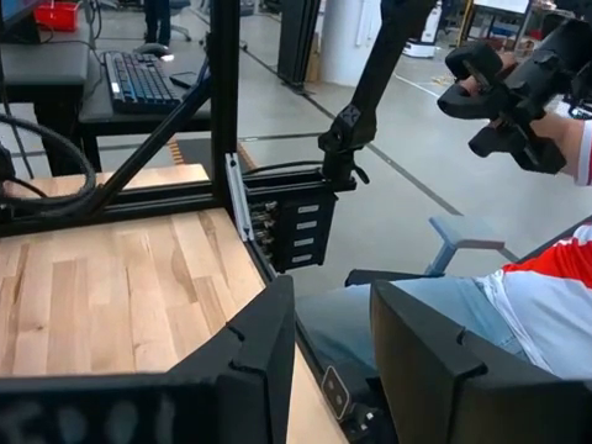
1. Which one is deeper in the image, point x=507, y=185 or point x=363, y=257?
Point x=507, y=185, by depth.
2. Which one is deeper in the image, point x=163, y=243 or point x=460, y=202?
Point x=460, y=202, by depth.
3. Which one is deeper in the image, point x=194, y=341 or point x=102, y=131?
Point x=102, y=131, by depth.
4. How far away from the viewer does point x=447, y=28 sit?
Approximately 5.86 metres.
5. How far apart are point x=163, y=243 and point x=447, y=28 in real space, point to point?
Roughly 6.45 metres in a straight line.
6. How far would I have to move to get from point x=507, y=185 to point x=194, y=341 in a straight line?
That's roughly 2.81 metres.
